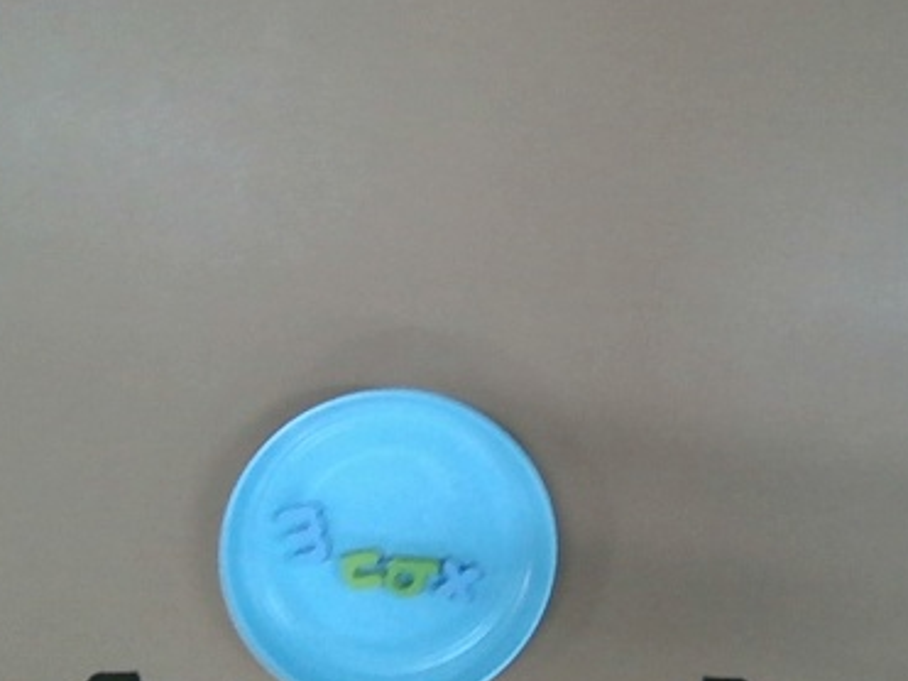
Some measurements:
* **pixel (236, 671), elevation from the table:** 0cm
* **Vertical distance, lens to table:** 58cm
